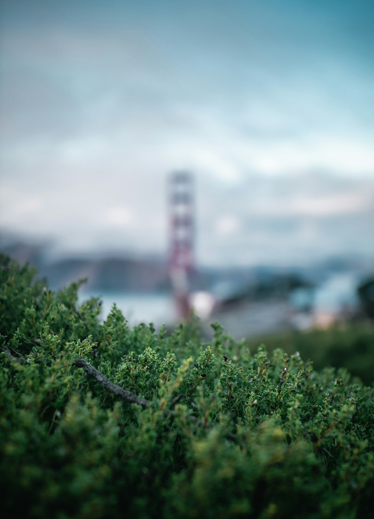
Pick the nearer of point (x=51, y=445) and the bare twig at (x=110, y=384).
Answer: point (x=51, y=445)
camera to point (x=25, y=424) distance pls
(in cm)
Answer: 73.5
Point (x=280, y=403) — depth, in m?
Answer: 0.968
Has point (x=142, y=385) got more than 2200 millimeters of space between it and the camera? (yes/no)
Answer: No.
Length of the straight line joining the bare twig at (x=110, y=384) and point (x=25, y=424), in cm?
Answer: 20.1
